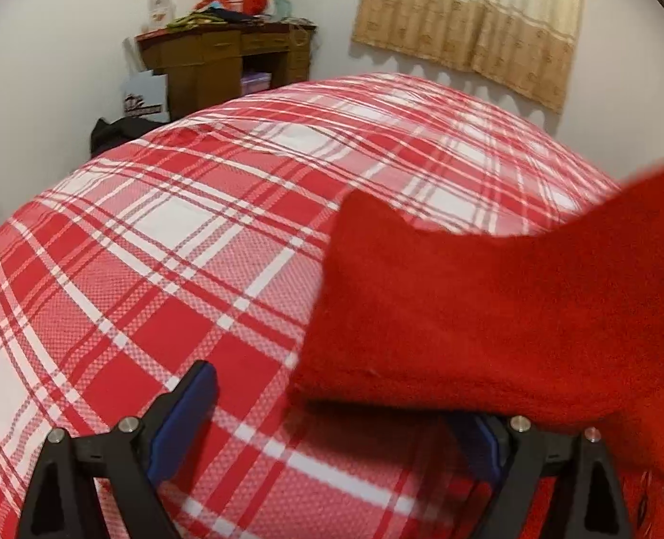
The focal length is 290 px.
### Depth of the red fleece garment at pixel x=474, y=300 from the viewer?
0.138 m

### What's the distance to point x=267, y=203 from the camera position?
0.203 m

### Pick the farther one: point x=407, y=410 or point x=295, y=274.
Point x=295, y=274

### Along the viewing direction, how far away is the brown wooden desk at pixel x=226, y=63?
1.199 m

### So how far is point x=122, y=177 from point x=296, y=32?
2.003 m

